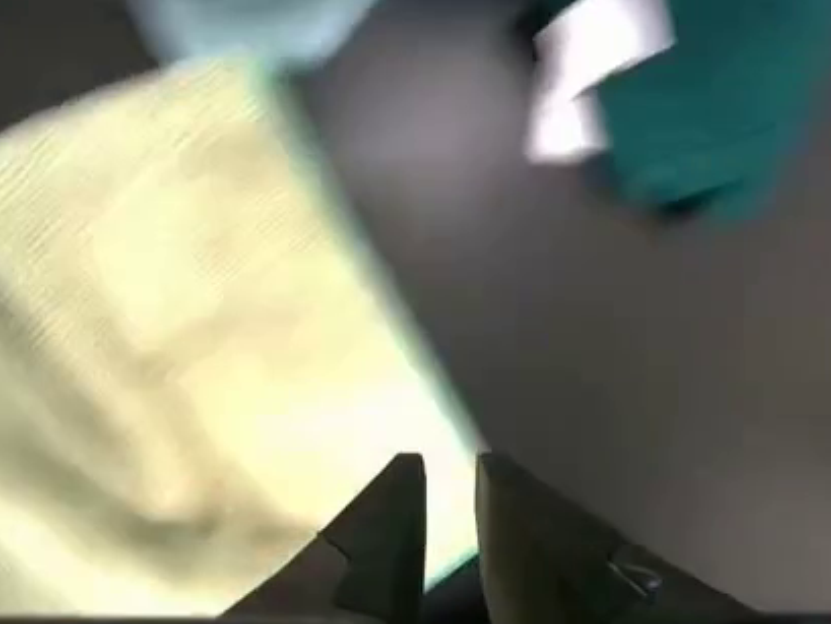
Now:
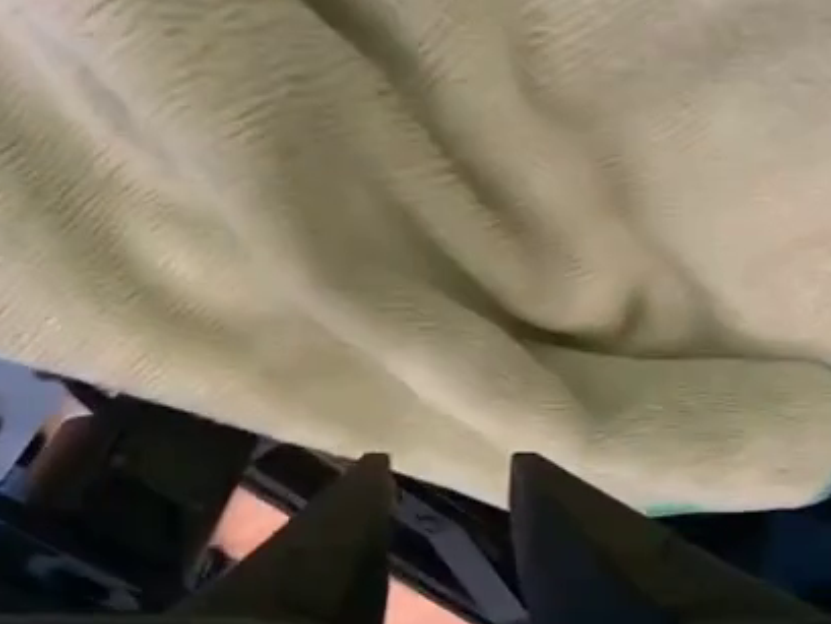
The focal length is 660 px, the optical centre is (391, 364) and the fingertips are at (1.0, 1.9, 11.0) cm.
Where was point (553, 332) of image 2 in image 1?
[151, 523]
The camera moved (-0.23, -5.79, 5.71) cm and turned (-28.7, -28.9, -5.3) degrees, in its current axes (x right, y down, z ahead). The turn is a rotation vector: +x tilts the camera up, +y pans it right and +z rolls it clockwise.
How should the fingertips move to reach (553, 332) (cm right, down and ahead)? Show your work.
In image 1: (151, 523)
Lens distortion: small
With the camera's turn undone = (151, 523) rotated by (28.7, 28.9, 5.3) degrees = (503, 172)
Parallax in y = 172 - 332 = -160 px
Pixels from centre = 172 - 364 = -192 px
Depth = (focal length * move down - pixels from centre * move ahead) / parallax = (660 * (-5.79) - (-192) * 5.71) / (-160) = (-3821.4 - (-1096.32)) / (-160) = -2725.08 / (-160) = 17.0 cm
Right of the camera = (x - centre x) * depth / focal length = (553 - 391) * 17.0 / 660 = 4.2 cm
Down from the camera = (y - centre y) * depth / focal length = (332 - 364) * 17.0 / 660 = -0.8 cm
From the fingertips = (right, down, depth) - fingertips = (4.2, -0.8, 17.0) - (1.0, 1.9, 11.0) = (3.2, -2.7, 6.0) cm
Is that point where the fingertips would close? no
